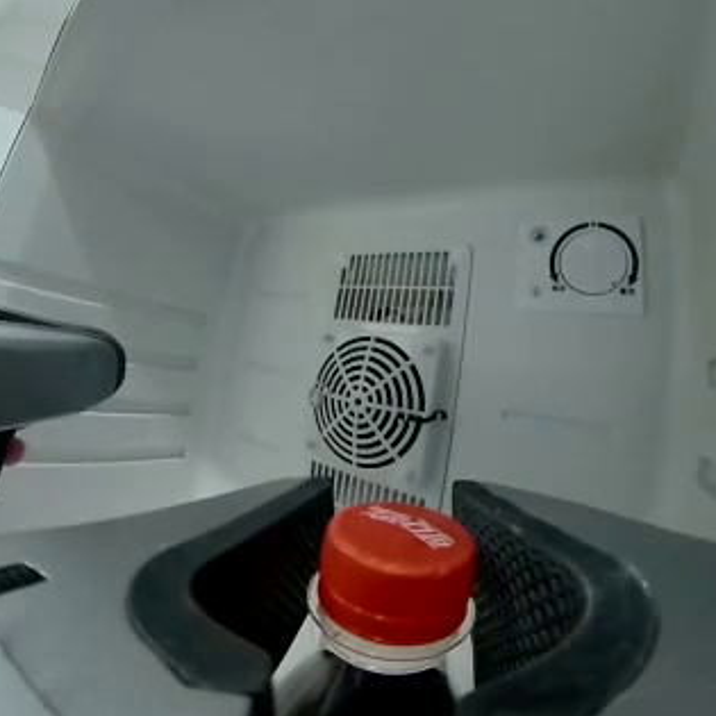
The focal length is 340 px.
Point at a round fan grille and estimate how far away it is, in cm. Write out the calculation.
Pixel: (371, 403)
Endpoints: (328, 361), (412, 445)
Size in the image = √((412 - 328)² + (445 - 361)²) = 119 px
Real size ≈ 7.8 cm
Depth = focal length · real size / size in the image = 340 · 7.8 / 119 = 22.3 cm
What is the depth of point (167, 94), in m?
0.140
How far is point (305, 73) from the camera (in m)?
0.127
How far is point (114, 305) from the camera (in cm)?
21.7
